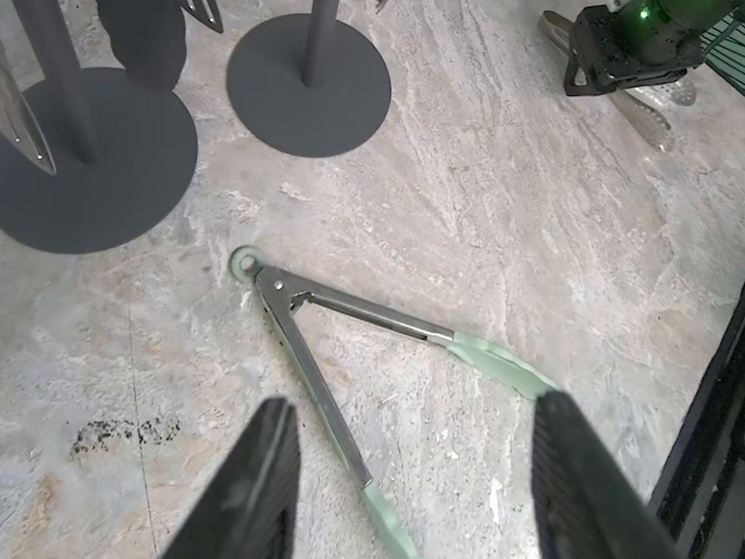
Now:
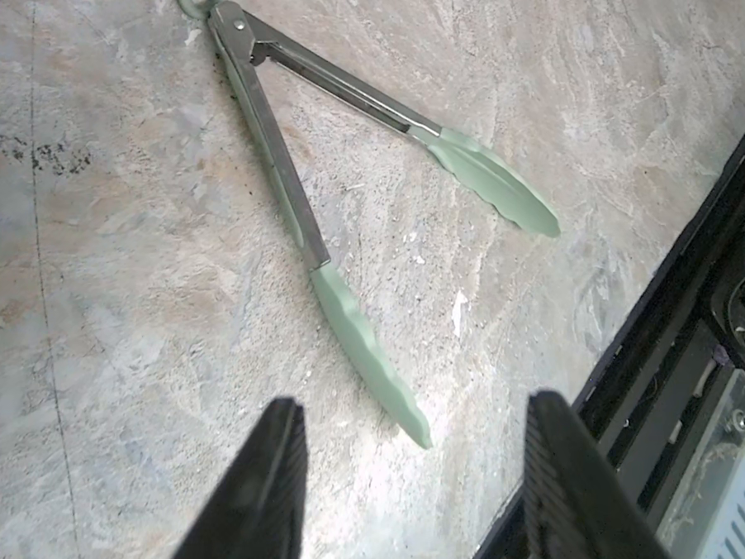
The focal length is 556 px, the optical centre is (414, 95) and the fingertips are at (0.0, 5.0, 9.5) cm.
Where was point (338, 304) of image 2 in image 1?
[381, 521]
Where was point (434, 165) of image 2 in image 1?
[455, 362]
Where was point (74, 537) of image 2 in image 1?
out of view
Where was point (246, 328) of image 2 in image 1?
[313, 550]
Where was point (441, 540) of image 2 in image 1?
out of view
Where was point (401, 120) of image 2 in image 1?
[419, 332]
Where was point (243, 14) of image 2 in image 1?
[280, 273]
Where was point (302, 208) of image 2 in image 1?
[344, 436]
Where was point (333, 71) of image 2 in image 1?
[358, 304]
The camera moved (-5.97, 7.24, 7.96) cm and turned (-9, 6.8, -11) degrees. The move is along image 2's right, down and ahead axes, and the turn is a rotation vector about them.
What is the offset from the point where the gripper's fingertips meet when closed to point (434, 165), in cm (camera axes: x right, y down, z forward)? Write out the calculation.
Match in image 1: (455, 362)
Lens distortion: small, but non-square pixels can throw off triangulation
Depth ≈ 34.2 cm
Right of the camera ≈ 1.2 cm
Down from the camera ≈ 4.0 cm
From the fingertips = (right, down, depth) − fingertips = (1.2, 4.0, 34.2) − (0.0, 5.0, 9.5) = (1.2, -1.0, 24.7) cm
Between the fingers? no
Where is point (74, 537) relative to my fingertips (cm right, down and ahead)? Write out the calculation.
Match in image 1: out of view, so can't triangulate
Depth ≈ 21.2 cm
Right of the camera ≈ -13.0 cm
Down from the camera ≈ 15.8 cm
From the fingertips = (right, down, depth) − fingertips = (-13.0, 15.8, 21.2) − (0.0, 5.0, 9.5) = (-13.0, 10.8, 11.7) cm
Between the fingers? no
